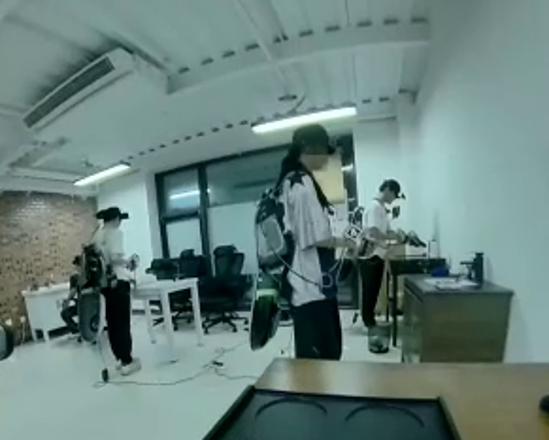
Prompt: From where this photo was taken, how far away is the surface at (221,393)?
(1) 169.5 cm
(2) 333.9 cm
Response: (1) 169.5 cm

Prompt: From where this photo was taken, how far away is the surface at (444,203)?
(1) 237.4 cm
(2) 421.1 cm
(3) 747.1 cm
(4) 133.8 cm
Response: (1) 237.4 cm

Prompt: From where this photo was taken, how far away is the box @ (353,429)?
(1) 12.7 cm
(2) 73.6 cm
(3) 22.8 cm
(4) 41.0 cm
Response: (3) 22.8 cm

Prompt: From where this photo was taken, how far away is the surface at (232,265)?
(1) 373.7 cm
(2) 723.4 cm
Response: (1) 373.7 cm

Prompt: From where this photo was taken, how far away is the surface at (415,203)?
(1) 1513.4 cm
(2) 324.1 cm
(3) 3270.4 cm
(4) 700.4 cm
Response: (2) 324.1 cm

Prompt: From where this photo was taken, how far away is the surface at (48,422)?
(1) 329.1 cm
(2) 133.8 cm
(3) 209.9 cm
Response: (2) 133.8 cm

